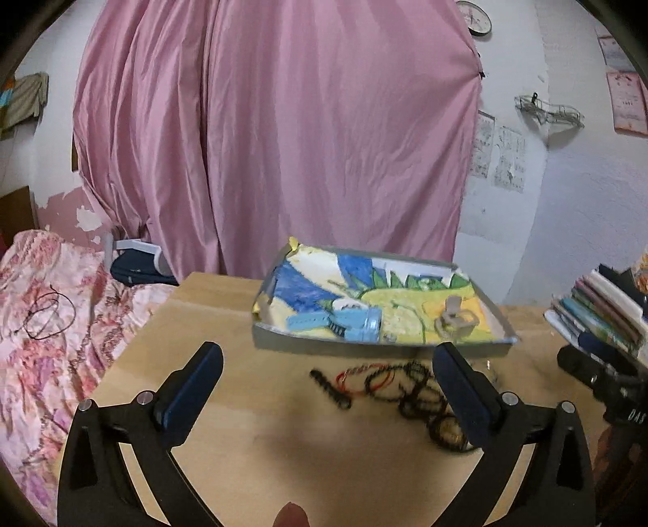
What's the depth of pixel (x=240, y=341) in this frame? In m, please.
0.272 metres
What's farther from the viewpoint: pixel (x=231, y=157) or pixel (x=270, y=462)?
Pixel (x=231, y=157)
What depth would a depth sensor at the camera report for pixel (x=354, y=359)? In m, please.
0.268 metres
